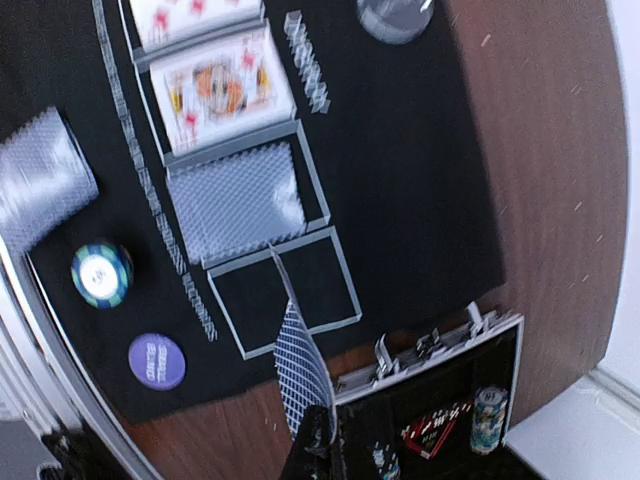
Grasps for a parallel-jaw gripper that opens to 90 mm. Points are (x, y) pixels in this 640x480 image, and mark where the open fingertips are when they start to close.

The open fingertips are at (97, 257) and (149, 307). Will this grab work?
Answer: No

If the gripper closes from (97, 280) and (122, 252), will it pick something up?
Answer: No

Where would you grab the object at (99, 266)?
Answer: [[80, 232], [139, 299]]

